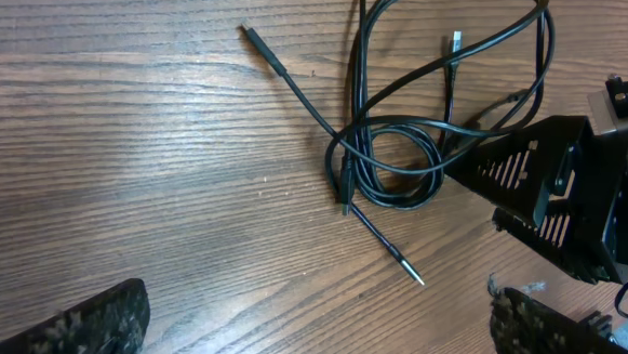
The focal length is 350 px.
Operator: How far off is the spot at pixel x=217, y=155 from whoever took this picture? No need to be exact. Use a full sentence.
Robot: From the lens, the spot at pixel x=217, y=155 is about 23 centimeters away.
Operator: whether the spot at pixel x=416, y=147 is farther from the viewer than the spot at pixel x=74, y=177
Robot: Yes
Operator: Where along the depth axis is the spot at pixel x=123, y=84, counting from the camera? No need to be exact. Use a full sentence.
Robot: The spot at pixel x=123, y=84 has a depth from the camera of 20 centimeters.
